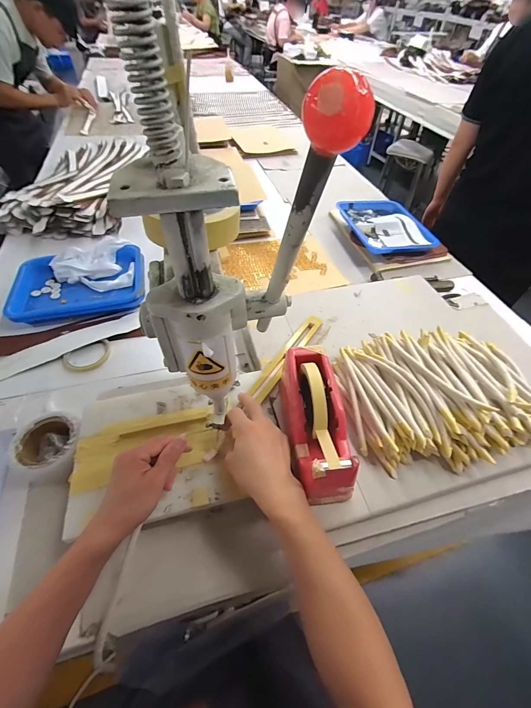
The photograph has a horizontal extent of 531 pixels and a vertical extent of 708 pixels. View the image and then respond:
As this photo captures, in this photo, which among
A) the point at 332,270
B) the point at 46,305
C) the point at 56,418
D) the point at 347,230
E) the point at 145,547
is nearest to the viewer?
the point at 145,547

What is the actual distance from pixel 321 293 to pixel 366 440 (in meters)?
0.351

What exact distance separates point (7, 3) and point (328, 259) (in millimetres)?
1631

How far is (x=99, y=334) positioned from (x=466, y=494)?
2.332 ft

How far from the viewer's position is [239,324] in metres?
0.354

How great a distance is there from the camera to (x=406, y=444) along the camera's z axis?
0.440 m

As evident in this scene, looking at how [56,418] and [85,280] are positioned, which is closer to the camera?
[56,418]

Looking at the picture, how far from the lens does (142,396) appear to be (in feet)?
1.702

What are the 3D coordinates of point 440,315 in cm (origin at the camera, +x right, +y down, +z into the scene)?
(38.0, -8.4, 67.1)

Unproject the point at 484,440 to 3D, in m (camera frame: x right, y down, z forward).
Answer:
(0.302, 0.117, 0.428)

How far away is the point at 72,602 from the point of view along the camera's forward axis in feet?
1.123

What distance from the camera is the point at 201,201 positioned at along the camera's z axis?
8.25 inches

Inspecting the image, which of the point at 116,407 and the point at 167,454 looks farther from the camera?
the point at 116,407

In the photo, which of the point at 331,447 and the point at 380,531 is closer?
the point at 331,447

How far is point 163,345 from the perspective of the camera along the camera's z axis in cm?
32.5

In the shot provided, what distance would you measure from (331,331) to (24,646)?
0.580 m

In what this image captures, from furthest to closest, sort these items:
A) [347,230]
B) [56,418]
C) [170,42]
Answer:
[347,230] > [56,418] > [170,42]

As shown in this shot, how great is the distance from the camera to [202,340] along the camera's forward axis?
0.958ft

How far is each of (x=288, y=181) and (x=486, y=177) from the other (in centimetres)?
63.4

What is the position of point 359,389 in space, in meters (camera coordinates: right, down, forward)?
(0.147, 0.054, 0.488)

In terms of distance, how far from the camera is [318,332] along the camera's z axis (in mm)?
613

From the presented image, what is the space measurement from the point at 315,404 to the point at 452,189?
1.026 meters

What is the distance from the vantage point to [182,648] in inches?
18.01
